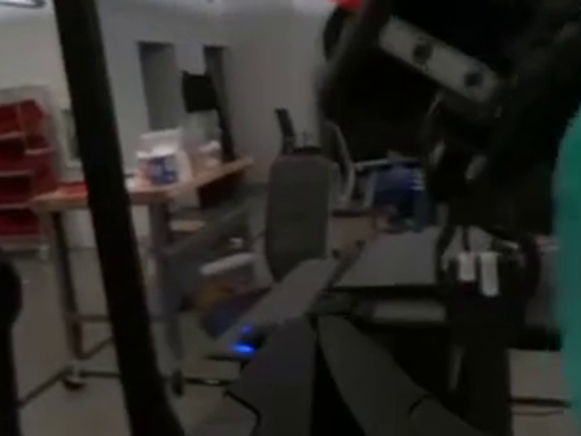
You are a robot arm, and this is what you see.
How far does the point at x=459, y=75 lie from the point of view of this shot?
About 210 mm.
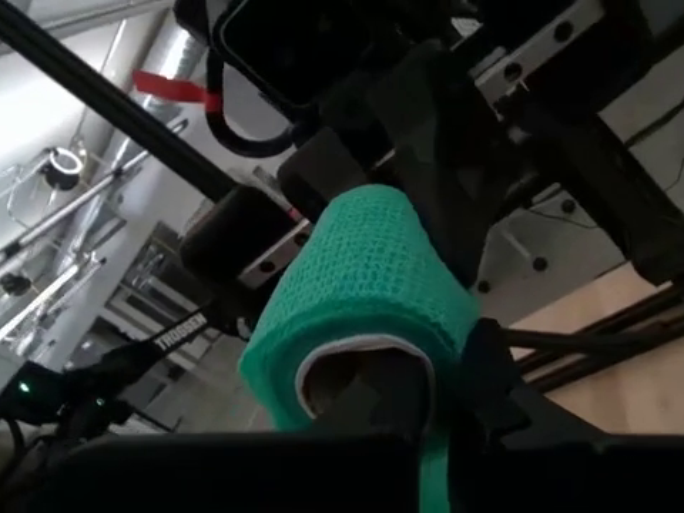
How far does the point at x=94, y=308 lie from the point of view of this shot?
About 5432 mm.
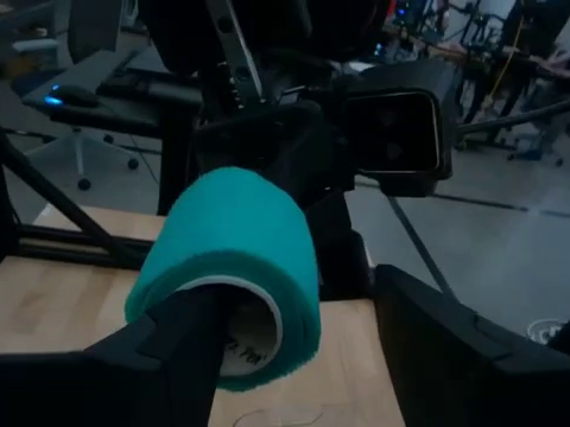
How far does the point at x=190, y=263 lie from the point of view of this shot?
About 89 mm.
